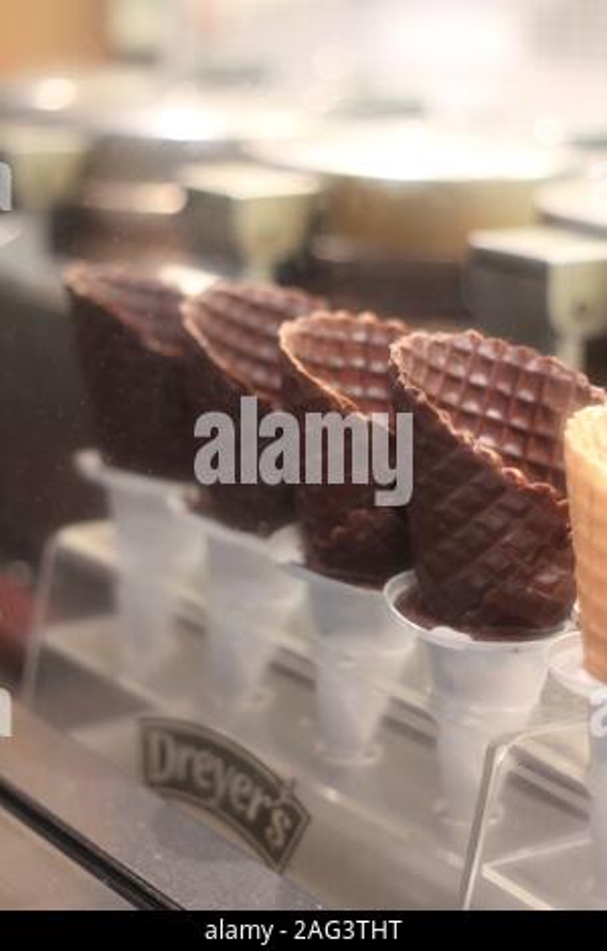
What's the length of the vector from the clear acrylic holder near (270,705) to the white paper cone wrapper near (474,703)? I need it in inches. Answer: around 7.1 in
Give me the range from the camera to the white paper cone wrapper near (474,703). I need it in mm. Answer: around 1134 mm
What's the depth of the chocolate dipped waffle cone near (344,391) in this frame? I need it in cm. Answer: around 119.8 cm
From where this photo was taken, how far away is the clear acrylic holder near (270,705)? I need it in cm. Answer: around 129.0 cm
